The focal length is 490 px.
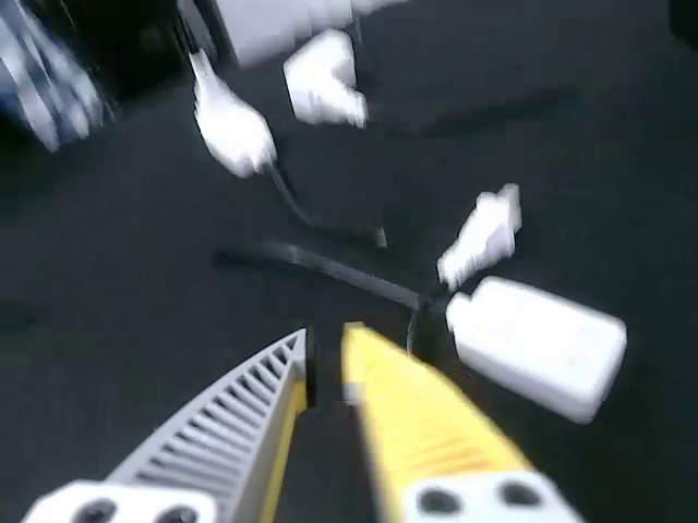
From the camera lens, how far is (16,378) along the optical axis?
229 mm

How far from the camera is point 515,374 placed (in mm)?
169

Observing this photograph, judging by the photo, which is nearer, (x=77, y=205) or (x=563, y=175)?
(x=563, y=175)

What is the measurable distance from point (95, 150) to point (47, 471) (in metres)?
0.222

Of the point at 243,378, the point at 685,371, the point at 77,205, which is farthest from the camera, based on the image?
the point at 77,205

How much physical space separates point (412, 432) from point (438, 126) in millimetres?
221

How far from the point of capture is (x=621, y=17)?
1.044ft

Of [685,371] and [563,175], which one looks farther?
[563,175]

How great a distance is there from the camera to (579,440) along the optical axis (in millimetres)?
164

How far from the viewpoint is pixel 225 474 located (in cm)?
8.0

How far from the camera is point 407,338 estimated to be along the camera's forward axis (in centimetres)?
20.1

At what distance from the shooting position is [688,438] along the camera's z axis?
158 millimetres

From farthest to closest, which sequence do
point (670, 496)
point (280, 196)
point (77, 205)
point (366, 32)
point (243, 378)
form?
point (366, 32) → point (77, 205) → point (280, 196) → point (670, 496) → point (243, 378)

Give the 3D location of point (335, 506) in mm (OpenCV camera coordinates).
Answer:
(0, 84, 167)

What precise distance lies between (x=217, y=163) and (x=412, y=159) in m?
0.120

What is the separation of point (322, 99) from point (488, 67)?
107 mm

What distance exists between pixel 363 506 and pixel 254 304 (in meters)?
0.099

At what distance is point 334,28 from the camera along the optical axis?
1.229ft

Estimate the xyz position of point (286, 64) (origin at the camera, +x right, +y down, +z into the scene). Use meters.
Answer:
(-0.036, -0.138, 0.361)

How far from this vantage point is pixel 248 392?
0.101 meters

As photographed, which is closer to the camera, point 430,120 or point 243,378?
point 243,378

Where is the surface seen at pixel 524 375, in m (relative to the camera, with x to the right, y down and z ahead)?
(0.063, 0.040, 0.166)

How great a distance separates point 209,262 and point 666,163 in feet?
0.737
